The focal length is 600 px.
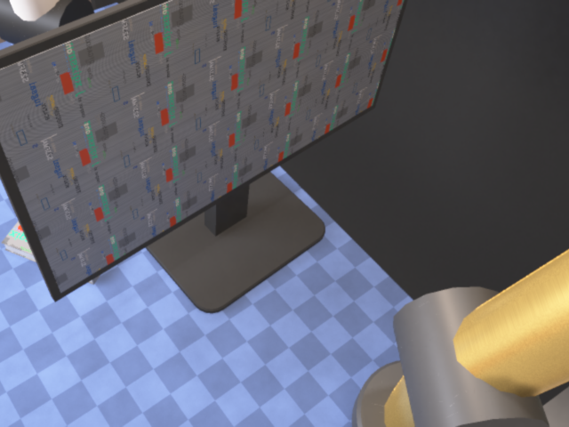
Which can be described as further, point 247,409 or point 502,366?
point 247,409

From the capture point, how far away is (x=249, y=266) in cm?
78.6

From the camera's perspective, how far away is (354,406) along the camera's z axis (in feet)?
2.248

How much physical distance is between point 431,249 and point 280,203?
53.5 centimetres

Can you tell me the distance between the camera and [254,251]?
80.1 centimetres

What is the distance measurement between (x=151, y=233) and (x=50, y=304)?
17.9 centimetres

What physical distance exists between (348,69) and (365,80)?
0.059 m

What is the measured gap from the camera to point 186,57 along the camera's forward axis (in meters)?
0.520

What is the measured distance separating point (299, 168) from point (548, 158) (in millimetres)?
718

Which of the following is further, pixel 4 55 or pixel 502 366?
pixel 502 366

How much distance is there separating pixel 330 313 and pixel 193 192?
0.241 metres

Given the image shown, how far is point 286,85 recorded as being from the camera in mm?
662

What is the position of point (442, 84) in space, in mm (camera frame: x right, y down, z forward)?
(271, -221, 1037)

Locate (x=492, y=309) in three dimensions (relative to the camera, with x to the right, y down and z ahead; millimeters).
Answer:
(169, 78, 494)

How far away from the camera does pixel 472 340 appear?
49.9 centimetres

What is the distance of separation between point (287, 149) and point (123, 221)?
9.55 inches

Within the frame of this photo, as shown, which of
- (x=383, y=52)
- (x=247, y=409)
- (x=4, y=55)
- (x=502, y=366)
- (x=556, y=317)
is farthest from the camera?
(x=383, y=52)

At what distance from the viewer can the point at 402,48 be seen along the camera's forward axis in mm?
1070

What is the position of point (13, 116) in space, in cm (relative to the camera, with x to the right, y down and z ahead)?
(-20.0, -7.1, 43.4)

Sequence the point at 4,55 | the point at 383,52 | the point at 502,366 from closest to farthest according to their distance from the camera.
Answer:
the point at 4,55
the point at 502,366
the point at 383,52

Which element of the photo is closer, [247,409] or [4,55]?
[4,55]

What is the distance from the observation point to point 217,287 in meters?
0.762

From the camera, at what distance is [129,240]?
65.0 cm
